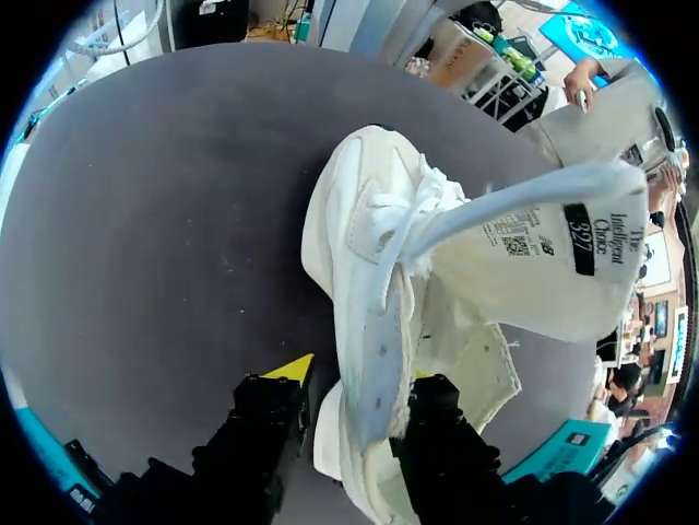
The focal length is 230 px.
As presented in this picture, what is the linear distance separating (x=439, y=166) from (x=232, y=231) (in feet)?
0.74

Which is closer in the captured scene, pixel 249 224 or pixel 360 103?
pixel 249 224

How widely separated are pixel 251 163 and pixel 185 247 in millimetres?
90

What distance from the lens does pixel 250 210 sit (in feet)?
0.55

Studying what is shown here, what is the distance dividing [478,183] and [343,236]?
0.800 ft

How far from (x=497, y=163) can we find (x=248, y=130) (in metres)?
0.35

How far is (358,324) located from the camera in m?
0.09

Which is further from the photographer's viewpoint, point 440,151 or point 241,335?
point 440,151

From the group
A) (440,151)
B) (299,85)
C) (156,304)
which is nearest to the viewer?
(156,304)

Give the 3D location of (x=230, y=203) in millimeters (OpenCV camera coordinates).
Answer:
(-93, -51, 164)

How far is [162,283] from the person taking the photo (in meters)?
0.14

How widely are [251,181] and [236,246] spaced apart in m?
0.06

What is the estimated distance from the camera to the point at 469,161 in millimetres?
255

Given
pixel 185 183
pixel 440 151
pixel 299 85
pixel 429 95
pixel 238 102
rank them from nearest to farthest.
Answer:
pixel 185 183 < pixel 238 102 < pixel 299 85 < pixel 440 151 < pixel 429 95

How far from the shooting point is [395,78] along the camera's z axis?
25.7cm

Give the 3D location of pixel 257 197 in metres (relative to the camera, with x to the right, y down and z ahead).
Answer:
(-0.073, -0.057, 0.170)

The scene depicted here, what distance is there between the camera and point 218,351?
14.2cm

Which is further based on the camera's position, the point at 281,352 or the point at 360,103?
the point at 360,103

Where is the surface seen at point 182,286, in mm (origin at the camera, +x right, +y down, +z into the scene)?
(-124, 14, 143)

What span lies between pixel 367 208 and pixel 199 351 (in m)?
0.15

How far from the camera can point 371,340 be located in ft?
0.27

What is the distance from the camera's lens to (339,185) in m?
0.12

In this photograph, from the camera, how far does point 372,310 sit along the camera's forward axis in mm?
84
